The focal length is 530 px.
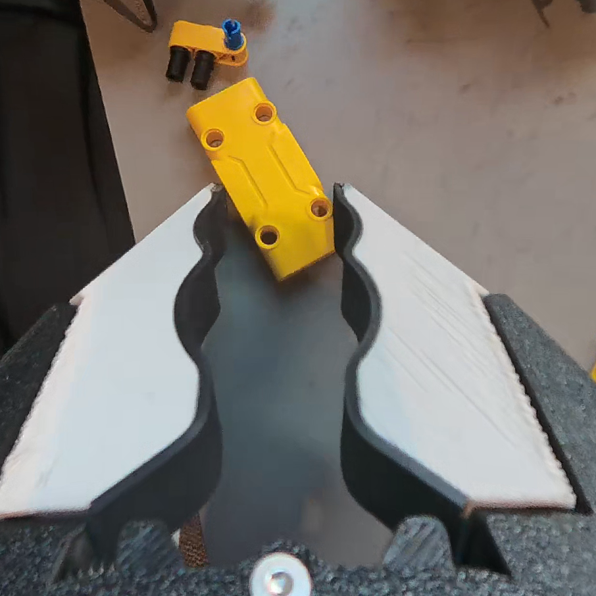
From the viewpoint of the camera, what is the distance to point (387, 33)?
0.158 meters

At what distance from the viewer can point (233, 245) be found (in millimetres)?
152

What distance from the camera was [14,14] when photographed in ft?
0.861

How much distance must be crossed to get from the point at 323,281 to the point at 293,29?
0.080 metres

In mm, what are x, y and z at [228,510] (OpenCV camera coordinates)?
(-19, 55, 146)

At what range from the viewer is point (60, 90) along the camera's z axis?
0.875ft

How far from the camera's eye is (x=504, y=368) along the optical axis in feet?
0.275

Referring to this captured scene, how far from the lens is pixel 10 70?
259 millimetres

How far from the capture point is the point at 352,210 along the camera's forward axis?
0.122 m

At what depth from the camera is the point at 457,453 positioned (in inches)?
2.83

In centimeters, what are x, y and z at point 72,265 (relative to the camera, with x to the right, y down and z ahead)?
(-11.7, -1.9, 27.0)

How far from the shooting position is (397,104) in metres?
0.156

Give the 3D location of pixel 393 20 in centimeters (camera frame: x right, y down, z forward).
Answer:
(3.0, -8.8, 15.9)
